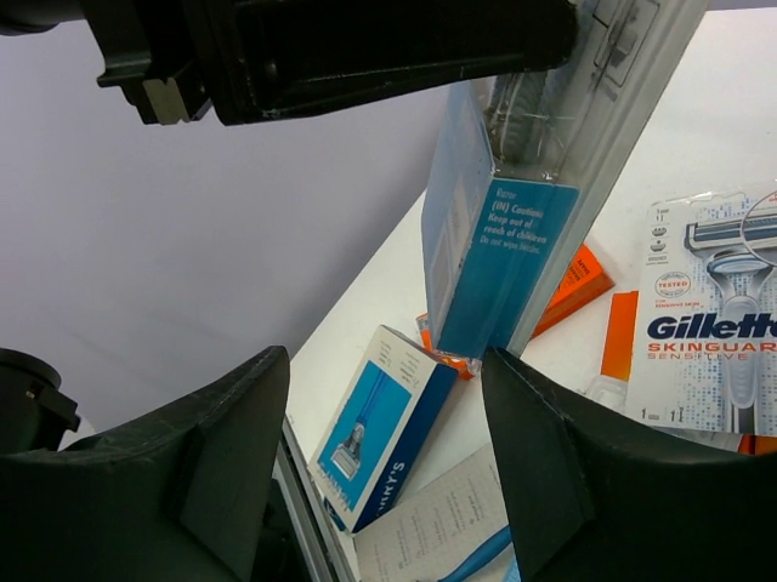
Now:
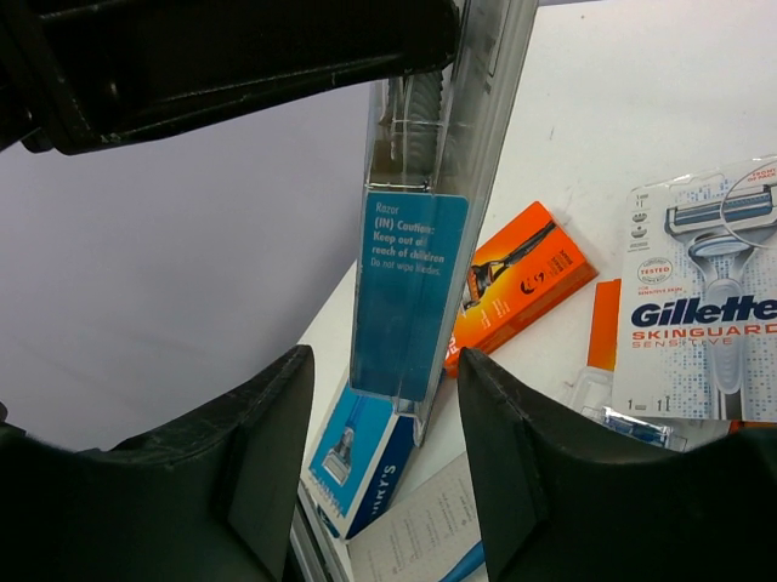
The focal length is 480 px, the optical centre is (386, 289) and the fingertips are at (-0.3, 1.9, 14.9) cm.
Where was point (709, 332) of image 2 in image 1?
[725, 347]
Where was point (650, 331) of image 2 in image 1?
[665, 343]
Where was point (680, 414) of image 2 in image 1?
[693, 425]
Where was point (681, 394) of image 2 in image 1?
[695, 406]
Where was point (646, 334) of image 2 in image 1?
[662, 346]
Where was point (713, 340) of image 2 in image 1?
[728, 355]
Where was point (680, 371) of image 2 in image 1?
[694, 384]
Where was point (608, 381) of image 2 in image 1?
[622, 390]
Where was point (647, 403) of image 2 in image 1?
[660, 413]
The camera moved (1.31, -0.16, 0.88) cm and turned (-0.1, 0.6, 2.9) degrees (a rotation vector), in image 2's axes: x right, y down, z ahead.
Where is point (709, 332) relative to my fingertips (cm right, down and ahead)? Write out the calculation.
In image 1: (725, 347)
Lens distortion: small
Corrected for the turn = (725, 347) rotated by (0.1, -0.6, -2.9) degrees = (720, 329)
Shift in x = 720 - 709 = 11 px
Pixels from centre = 720 - 386 = 334 px
Depth = (focal length × move right - pixels from centre × move ahead) / shift = (480 × 1.31 - 334 × 0.88) / 11 = (628.8 - 293.92) / 11 = 334.88 / 11 = 30.4 cm
Right of the camera ≈ 20.8 cm
Down from the camera ≈ 2.8 cm
From the fingertips = (right, down, depth) - fingertips = (20.8, 2.8, 30.4) - (-0.3, 1.9, 14.9) = (21.1, 0.9, 15.5) cm
Between the fingers? no
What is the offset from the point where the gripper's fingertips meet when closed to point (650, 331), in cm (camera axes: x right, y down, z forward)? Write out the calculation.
In image 1: (665, 343)
Lens distortion: small, but the parallax is too slight for a reliable depth
Depth ≈ 32.3 cm
Right of the camera ≈ 18.0 cm
Down from the camera ≈ 2.9 cm
From the fingertips = (right, down, depth) - fingertips = (18.0, 2.9, 32.3) - (-0.3, 1.9, 14.9) = (18.3, 1.0, 17.4) cm
Between the fingers? no
